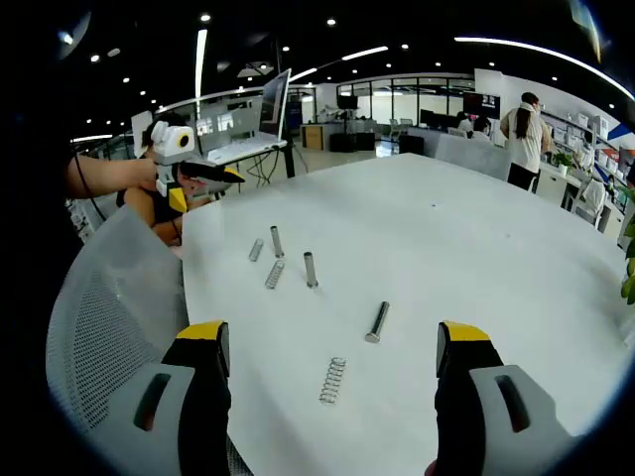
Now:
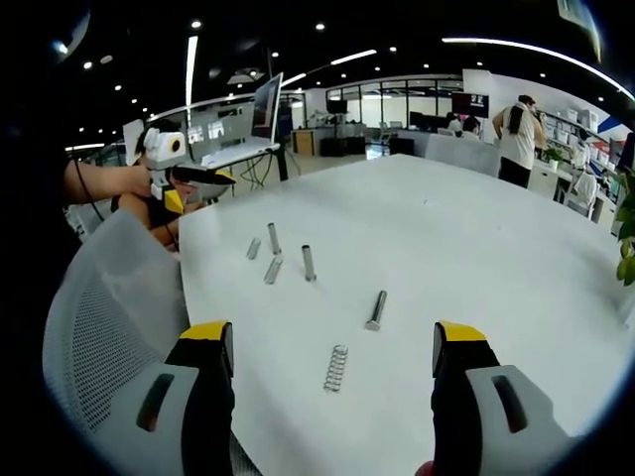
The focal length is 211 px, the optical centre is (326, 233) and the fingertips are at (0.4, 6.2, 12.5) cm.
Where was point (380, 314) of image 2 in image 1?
[380, 327]
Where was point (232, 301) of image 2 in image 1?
[233, 304]
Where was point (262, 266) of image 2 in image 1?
[264, 269]
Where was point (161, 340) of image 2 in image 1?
[162, 339]
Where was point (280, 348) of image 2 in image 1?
[279, 356]
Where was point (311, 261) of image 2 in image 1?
[312, 268]
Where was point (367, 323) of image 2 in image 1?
[367, 336]
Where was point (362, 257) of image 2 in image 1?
[366, 263]
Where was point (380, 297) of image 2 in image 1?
[382, 308]
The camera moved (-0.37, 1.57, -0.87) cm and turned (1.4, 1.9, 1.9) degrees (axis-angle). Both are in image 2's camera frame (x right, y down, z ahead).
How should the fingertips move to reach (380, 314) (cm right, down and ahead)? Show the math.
Same point in image 1: (380, 327)
Lens distortion: too large to triangulate
Depth ≈ 23.7 cm
Right of the camera ≈ 6.6 cm
Down from the camera ≈ 9.9 cm
From the fingertips = (right, down, depth) - fingertips = (6.6, 9.9, 23.7) - (0.4, 6.2, 12.5) = (6.2, 3.7, 11.2) cm
Between the fingers? no
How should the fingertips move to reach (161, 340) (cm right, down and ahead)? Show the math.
Same point in image 1: (162, 339)
Lens distortion: too large to triangulate
Depth ≈ 18.3 cm
Right of the camera ≈ -21.5 cm
Down from the camera ≈ 14.0 cm
From the fingertips = (right, down, depth) - fingertips = (-21.5, 14.0, 18.3) - (0.4, 6.2, 12.5) = (-21.9, 7.8, 5.8) cm
Between the fingers? no
